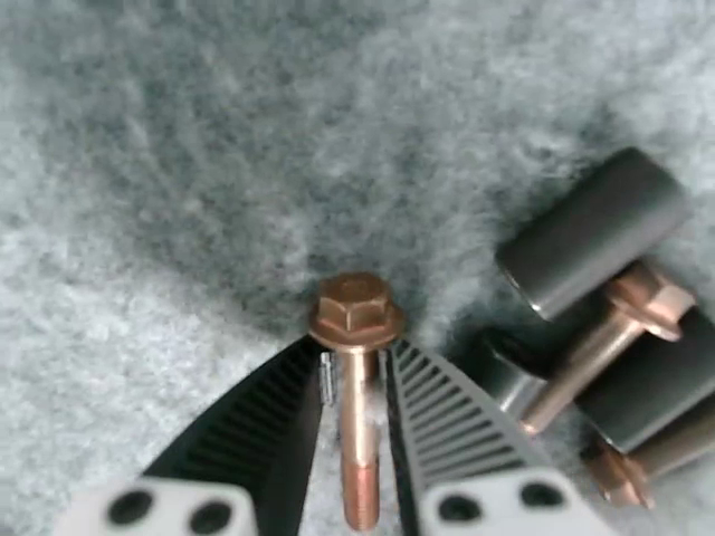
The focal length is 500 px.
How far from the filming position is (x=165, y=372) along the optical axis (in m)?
0.119

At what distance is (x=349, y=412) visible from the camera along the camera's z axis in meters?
0.111

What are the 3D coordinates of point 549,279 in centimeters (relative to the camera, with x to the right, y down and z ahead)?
(3.6, 0.2, 9.5)

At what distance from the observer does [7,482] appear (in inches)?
5.22

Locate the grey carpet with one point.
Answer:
(168, 168)

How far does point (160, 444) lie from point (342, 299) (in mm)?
66

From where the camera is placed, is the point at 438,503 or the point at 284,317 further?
the point at 284,317

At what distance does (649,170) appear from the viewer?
88 millimetres

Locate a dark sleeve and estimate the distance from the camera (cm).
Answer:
[593, 229], 9.2 cm

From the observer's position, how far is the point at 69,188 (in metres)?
0.102

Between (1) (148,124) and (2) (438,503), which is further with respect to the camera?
(1) (148,124)

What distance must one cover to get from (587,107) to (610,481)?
8.6 centimetres

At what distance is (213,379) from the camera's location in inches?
4.72

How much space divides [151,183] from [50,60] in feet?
0.090

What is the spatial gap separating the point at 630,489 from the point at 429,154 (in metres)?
0.091

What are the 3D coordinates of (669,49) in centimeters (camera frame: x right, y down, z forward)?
(5.7, -4.0, 9.2)

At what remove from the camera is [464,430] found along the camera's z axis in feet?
0.293

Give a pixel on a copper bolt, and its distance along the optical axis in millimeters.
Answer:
(358, 414), 111 millimeters

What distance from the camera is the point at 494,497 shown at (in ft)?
0.239

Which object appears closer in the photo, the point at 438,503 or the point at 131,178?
the point at 438,503
